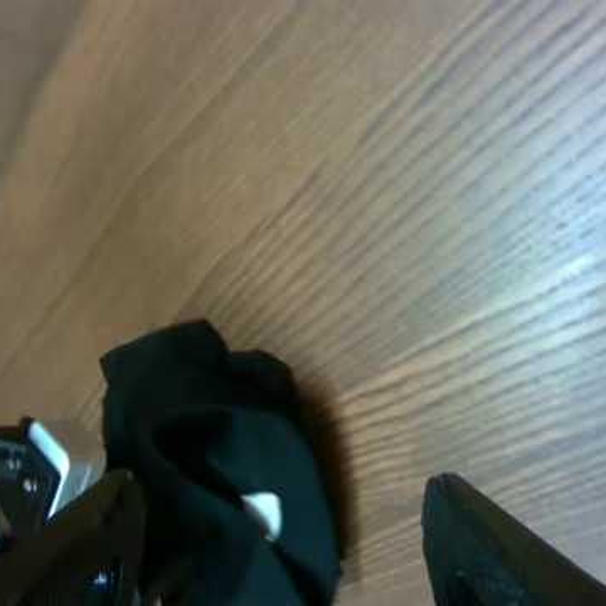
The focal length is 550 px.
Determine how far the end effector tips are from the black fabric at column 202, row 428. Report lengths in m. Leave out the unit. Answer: 0.256
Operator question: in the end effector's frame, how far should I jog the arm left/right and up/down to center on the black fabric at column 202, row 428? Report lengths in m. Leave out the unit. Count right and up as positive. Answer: (-0.050, -0.144)
